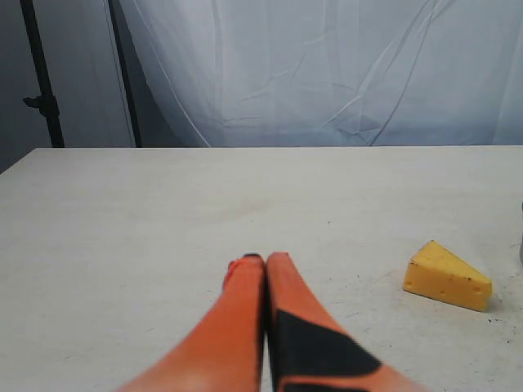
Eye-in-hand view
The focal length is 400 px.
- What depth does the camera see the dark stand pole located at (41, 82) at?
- I'd say 0.712 m.
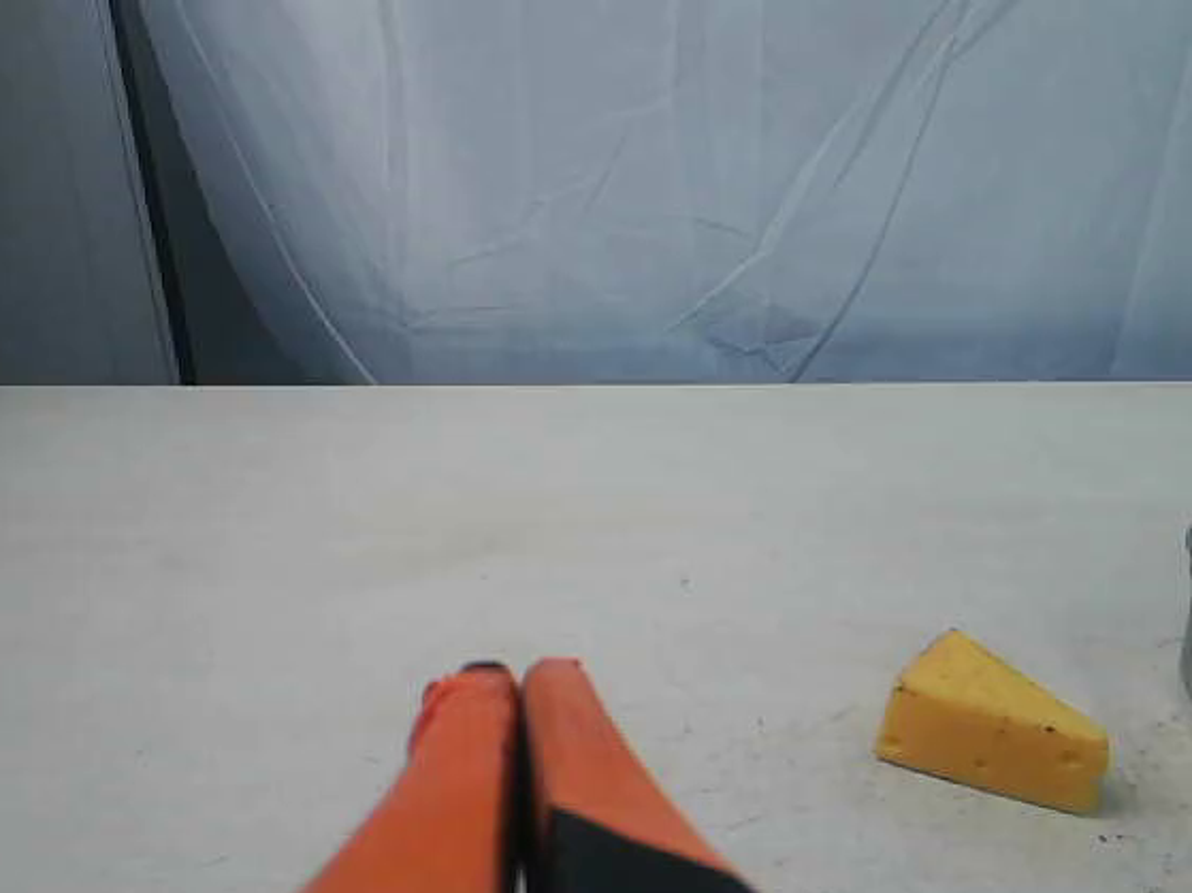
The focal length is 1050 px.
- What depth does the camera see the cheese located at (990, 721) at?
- I'd say 0.356 m.
